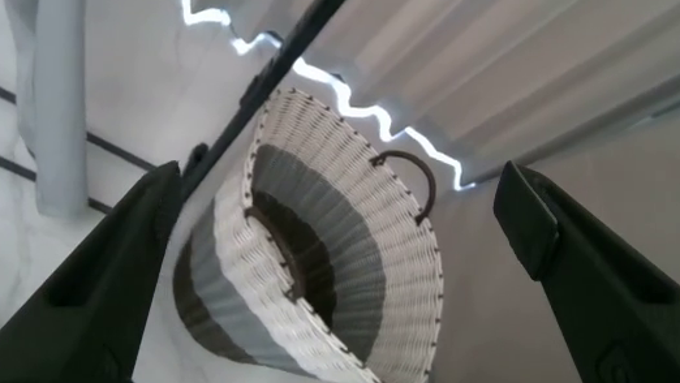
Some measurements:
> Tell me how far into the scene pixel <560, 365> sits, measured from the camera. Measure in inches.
I'd say 39.8 in.
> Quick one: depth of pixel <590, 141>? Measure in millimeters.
1414 mm.
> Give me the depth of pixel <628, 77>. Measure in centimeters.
Estimated at 128.8 cm.
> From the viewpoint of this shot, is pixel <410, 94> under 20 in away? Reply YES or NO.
NO.
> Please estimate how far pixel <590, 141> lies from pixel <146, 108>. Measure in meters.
Just about 1.355 m.
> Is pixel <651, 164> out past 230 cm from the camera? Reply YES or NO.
NO.
